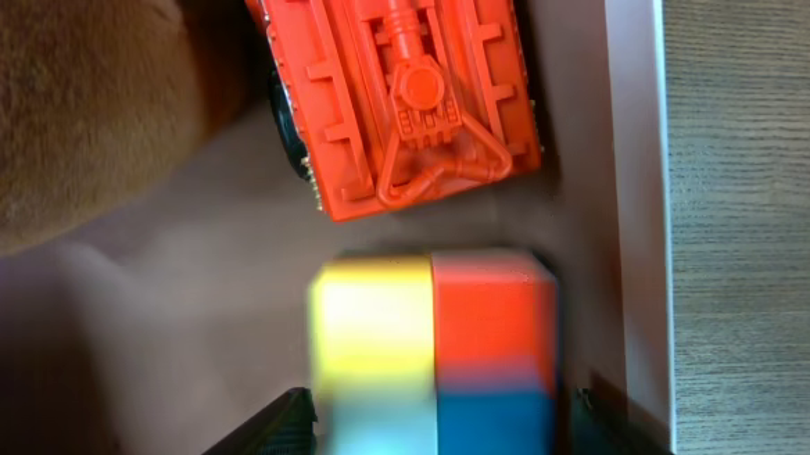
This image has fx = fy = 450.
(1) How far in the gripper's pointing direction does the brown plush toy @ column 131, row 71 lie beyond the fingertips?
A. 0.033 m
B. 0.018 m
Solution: B
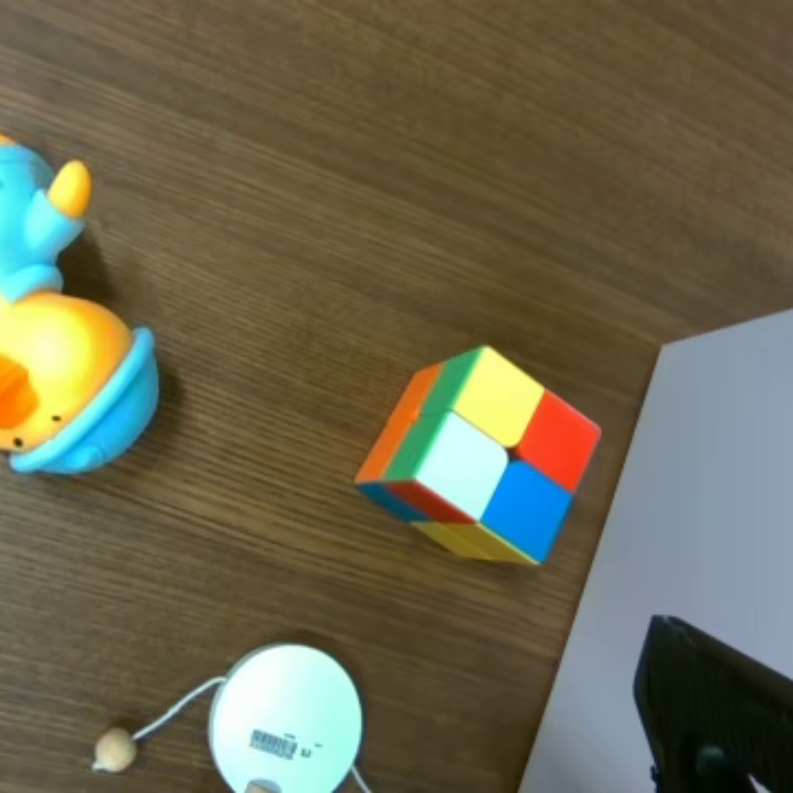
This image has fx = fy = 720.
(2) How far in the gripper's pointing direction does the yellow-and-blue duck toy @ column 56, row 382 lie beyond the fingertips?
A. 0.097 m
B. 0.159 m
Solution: A
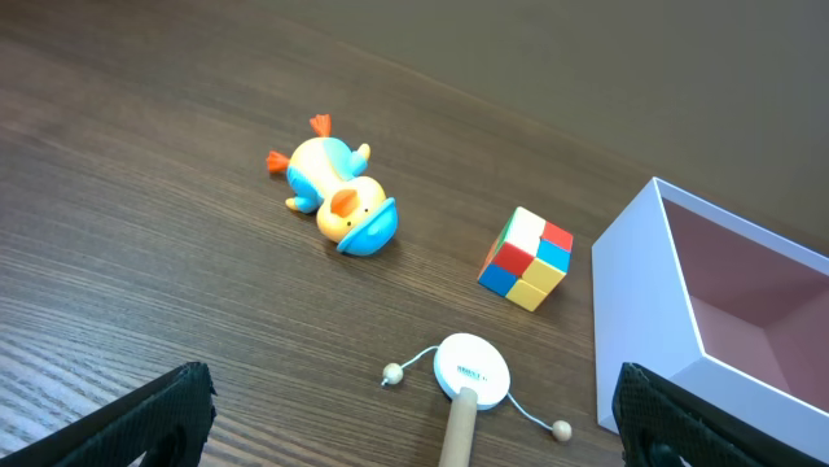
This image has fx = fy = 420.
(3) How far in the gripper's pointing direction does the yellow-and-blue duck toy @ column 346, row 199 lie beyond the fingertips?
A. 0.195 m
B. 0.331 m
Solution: A
